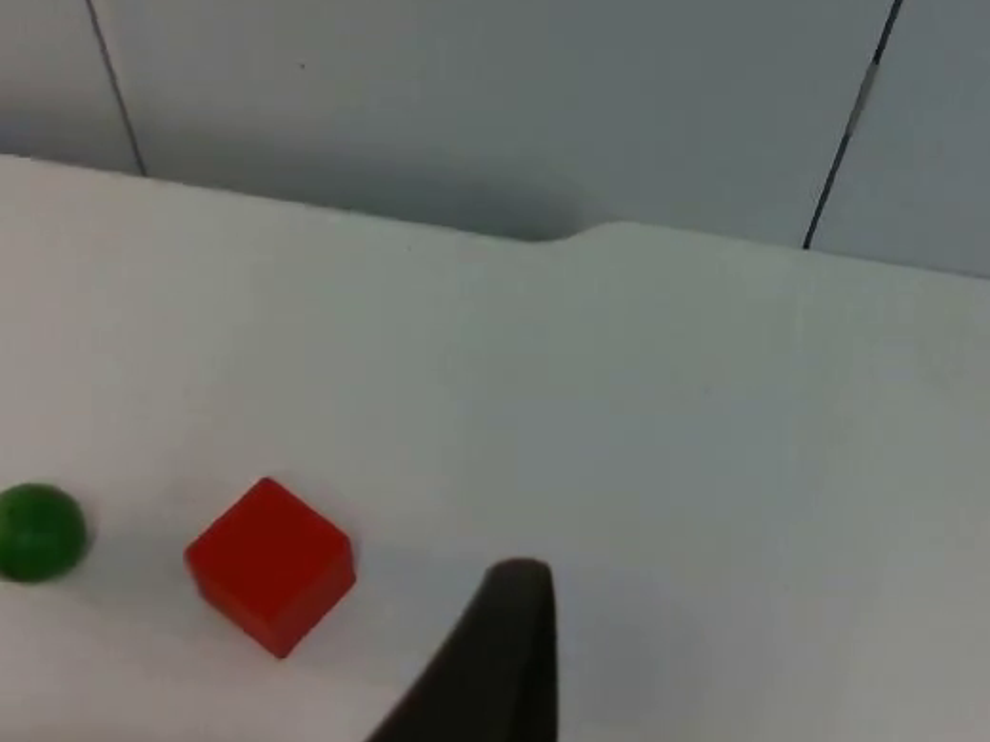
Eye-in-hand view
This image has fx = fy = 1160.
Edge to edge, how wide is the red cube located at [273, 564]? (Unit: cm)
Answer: 6.1
